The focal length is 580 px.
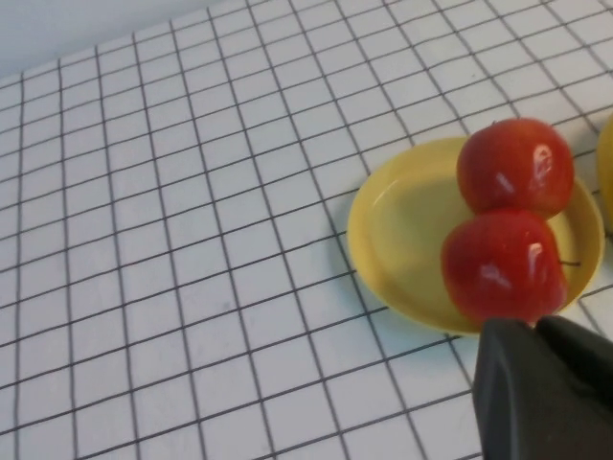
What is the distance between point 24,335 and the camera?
50.2 centimetres

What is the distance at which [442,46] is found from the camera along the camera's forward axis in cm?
59.9

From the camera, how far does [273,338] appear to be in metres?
0.452

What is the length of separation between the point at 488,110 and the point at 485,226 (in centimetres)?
20.5

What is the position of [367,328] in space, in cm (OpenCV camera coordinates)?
(4.9, 6.5, 44.1)

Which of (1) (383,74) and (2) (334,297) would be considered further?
(1) (383,74)

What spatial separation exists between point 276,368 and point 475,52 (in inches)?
14.83

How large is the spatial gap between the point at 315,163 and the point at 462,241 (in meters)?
0.200

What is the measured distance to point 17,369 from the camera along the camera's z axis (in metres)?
0.485

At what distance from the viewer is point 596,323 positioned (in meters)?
0.407

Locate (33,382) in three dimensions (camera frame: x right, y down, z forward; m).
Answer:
(-0.219, 0.113, 0.475)

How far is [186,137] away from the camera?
1.959 feet

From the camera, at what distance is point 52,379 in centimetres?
47.4

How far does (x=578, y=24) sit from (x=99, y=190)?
50.5 centimetres

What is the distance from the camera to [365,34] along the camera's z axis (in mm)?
633

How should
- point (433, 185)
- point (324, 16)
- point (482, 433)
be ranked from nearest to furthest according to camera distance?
point (482, 433) → point (433, 185) → point (324, 16)

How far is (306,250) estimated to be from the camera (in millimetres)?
491

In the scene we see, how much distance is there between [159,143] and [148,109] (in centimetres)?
5.7

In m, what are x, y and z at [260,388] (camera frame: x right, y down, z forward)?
(-0.032, 0.108, 0.432)

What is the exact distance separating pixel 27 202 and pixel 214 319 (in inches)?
10.18

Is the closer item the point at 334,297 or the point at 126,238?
the point at 334,297

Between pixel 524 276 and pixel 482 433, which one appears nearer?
pixel 482 433

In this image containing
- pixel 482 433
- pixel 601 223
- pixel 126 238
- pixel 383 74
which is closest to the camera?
pixel 482 433
